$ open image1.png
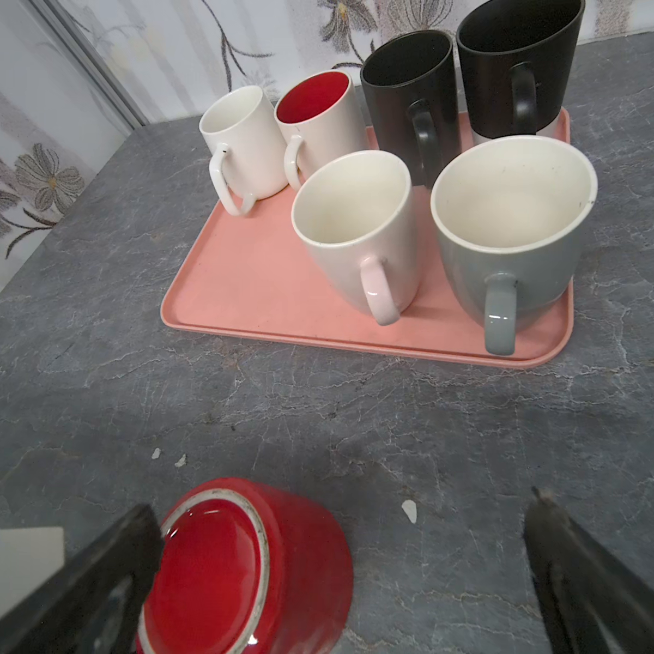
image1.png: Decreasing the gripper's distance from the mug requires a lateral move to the right.
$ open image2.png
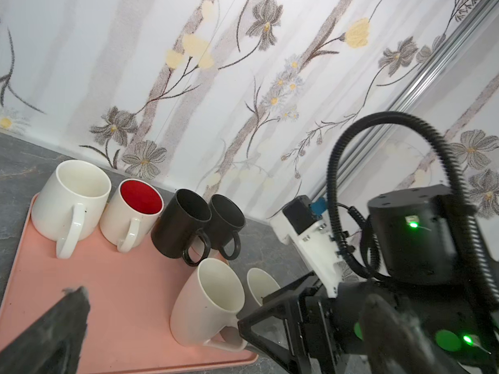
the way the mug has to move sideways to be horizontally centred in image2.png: right.
